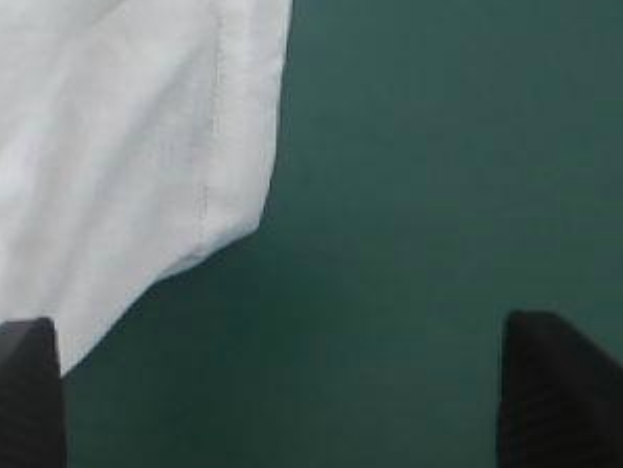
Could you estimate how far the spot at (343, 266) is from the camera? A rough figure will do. 29 centimetres
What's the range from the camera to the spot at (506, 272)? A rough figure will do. 29 centimetres
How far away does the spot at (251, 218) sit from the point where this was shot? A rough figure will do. 27 centimetres
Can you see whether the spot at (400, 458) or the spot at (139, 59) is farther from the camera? the spot at (400, 458)
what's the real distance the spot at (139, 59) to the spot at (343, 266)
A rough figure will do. 8 centimetres
